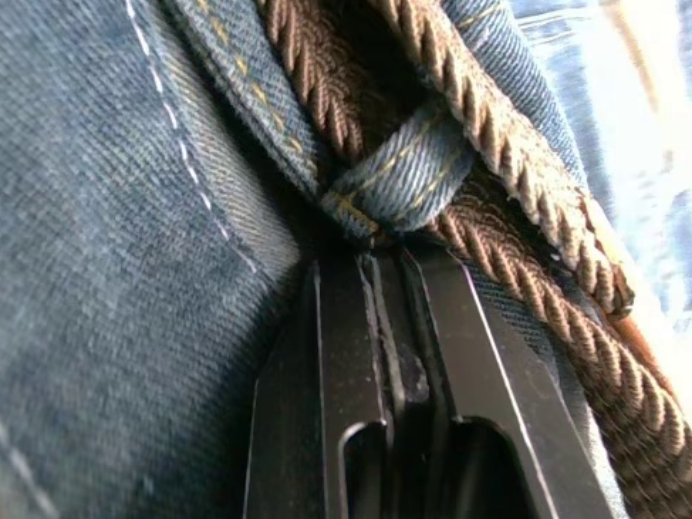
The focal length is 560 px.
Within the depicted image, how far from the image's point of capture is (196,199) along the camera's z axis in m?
0.076

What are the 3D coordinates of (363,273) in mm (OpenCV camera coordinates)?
(2, 2, 78)

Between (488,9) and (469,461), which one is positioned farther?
(488,9)

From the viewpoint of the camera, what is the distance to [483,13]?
0.289 ft

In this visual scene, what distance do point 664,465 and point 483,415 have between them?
0.049 metres

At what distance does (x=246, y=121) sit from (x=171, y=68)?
0.040ft

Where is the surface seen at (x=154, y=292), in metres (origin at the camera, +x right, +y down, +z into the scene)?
(-0.024, 0.004, 0.070)

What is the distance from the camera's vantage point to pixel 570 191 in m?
0.084

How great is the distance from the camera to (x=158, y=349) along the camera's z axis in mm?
68

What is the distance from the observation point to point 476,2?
8.8cm

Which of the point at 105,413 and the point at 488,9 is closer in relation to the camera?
the point at 105,413

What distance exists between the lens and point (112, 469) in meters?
0.063

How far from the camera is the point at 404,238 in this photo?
8.4cm

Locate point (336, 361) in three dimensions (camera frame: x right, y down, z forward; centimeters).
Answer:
(-0.1, 1.1, 6.1)

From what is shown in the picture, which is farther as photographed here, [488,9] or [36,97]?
[488,9]

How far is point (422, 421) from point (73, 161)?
5.0 cm

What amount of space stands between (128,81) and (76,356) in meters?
0.035

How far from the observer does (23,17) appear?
61 mm

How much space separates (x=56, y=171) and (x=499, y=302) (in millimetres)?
65

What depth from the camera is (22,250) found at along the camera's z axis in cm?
5.9
